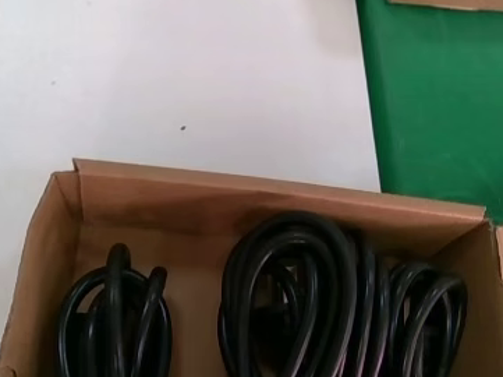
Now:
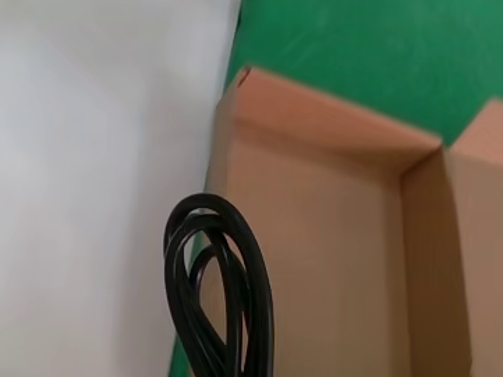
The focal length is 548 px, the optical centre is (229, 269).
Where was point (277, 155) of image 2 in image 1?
out of view
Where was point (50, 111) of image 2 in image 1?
out of view
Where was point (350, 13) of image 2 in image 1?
out of view
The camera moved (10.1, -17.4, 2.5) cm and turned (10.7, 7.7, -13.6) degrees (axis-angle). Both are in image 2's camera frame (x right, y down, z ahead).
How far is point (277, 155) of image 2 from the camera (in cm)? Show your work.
Same point in image 1: out of view, so can't triangulate
Depth by eye ≈ 42.3 cm
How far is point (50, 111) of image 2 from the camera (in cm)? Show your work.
Same point in image 1: out of view, so can't triangulate
Depth by eye ≈ 38.1 cm
